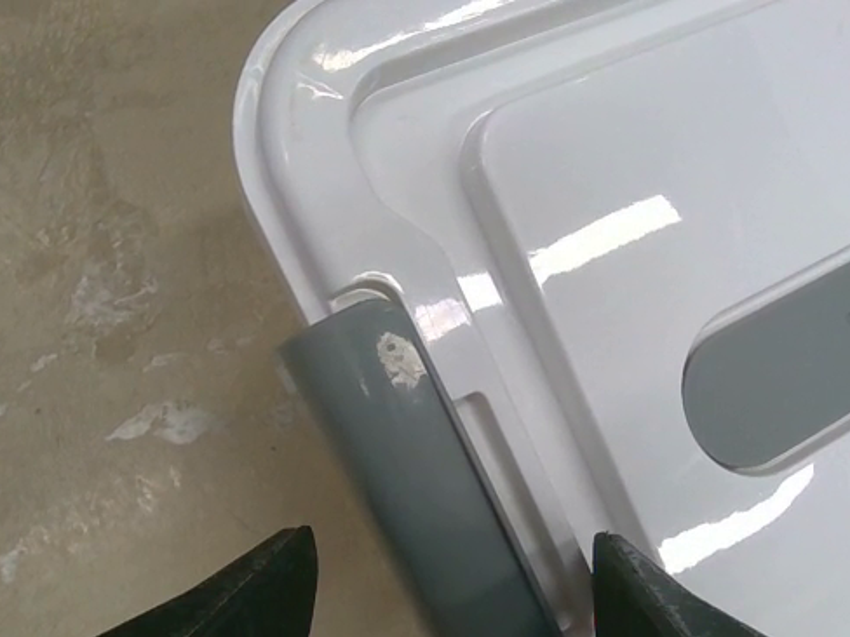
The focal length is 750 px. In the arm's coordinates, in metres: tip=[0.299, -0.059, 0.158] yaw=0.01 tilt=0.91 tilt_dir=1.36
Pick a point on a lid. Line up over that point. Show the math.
Lid: at (789, 244)
Where the gripper would land: (451, 545)
Offset right in the image ≈ 0.075 m
Offset up in the image ≈ 0.064 m
Image right, in the arm's axes = (cos(yaw), sin(yaw)) = (cos(0.01), sin(0.01)) = (1.000, 0.010)
Image up, in the arm's axes = (-sin(yaw), cos(yaw)) = (-0.010, 1.000)
Move = offset right · image right + offset up · image up = 0.075 · (1.000, 0.010) + 0.064 · (-0.010, 1.000) = (0.074, 0.065) m
New position = tip + move = (0.299, -0.059) + (0.074, 0.065) = (0.373, 0.006) m
Distance to move = √(0.074² + 0.065²) = 0.098 m
Already lined up (within 0.02 m)? 0.098 ≥ 0.02, so no
